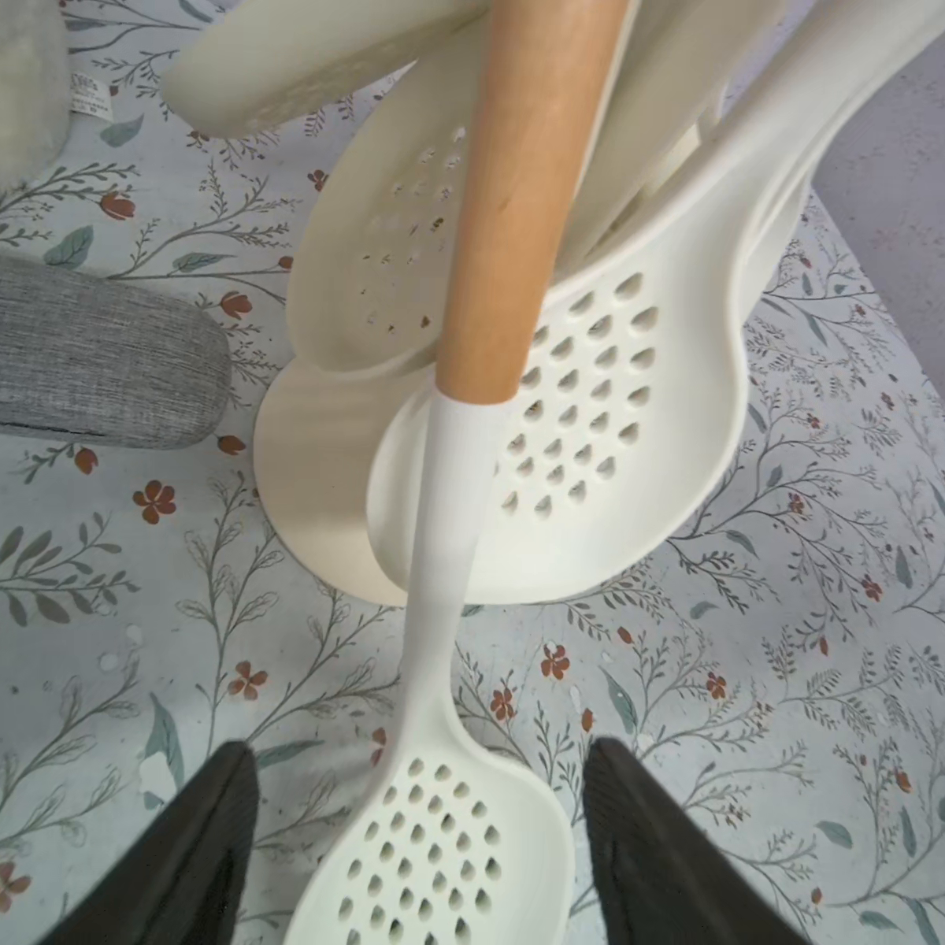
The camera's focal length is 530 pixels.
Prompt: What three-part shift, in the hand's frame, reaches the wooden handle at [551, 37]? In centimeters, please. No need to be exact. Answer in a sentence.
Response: Head 1 centimetre right, 10 centimetres up and 2 centimetres forward.

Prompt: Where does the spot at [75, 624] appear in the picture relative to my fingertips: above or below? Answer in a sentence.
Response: The spot at [75, 624] appears above the fingertips in the picture.

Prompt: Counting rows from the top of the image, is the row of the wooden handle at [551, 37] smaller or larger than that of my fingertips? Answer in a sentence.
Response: The row number is smaller for the wooden handle at [551, 37].

